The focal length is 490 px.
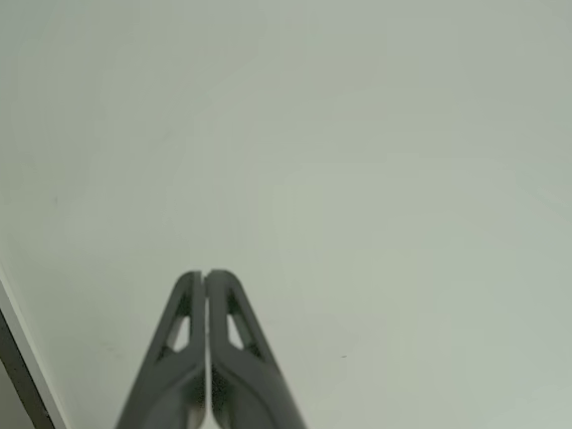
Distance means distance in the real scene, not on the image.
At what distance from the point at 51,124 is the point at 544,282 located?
715 mm

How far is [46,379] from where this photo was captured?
0.79 metres

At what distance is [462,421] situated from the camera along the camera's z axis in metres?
0.88

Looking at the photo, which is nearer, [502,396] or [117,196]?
[117,196]

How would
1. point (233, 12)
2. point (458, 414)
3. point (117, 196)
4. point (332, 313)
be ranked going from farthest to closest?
1. point (458, 414)
2. point (332, 313)
3. point (117, 196)
4. point (233, 12)

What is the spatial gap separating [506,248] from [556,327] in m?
0.17

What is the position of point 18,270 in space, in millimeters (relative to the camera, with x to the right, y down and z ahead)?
(-406, 85, 689)

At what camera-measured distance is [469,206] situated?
69.5cm

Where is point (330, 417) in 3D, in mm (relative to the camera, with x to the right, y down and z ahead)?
(79, 358, 861)

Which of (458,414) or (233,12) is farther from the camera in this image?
(458,414)

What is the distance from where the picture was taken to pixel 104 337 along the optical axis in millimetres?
756

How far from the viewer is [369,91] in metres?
0.62

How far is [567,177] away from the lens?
683mm

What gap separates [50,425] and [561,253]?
2.895 feet

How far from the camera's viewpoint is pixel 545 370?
0.83 meters

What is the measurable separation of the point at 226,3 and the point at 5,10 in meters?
0.26

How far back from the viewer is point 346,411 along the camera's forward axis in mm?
856

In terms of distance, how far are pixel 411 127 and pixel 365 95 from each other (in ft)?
0.23

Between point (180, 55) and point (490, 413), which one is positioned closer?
point (180, 55)

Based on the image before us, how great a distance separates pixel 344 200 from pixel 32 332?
1.773 ft

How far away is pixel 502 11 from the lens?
591mm

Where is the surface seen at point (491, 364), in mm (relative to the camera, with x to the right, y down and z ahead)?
(322, 239, 822)

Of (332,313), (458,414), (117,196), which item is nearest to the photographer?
(117,196)
